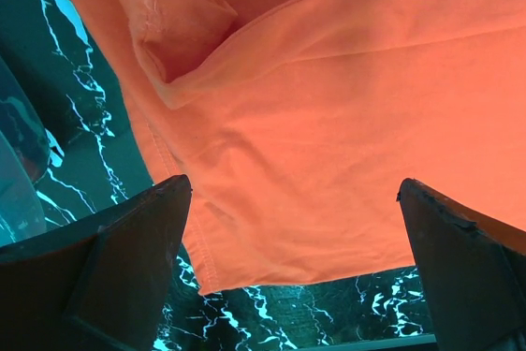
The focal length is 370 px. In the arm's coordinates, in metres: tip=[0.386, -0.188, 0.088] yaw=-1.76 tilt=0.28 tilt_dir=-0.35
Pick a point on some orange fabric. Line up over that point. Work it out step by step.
Orange fabric: pixel (306, 57)
Spot straight below the gripper: (292, 98)
Error right in the image ≈ 0.007 m
Error up in the image ≈ 0.027 m
Image right, in the arm's axes = (cos(yaw), sin(yaw)) = (cos(-1.76), sin(-1.76)) = (-0.188, -0.982)
Image up, in the arm's axes = (-sin(yaw), cos(yaw)) = (0.982, -0.188)
Move = error right * image right + error up * image up = 0.007 * (-0.188, -0.982) + 0.027 * (0.982, -0.188) = (0.025, -0.012) m
New position = tip + move = (0.386, -0.188) + (0.025, -0.012) = (0.411, -0.200) m
Distance to move = sqrt(0.025^2 + (-0.012)^2) = 0.028 m
Lined up to begin with (within 0.02 m)? 0.028 >= 0.02, so no
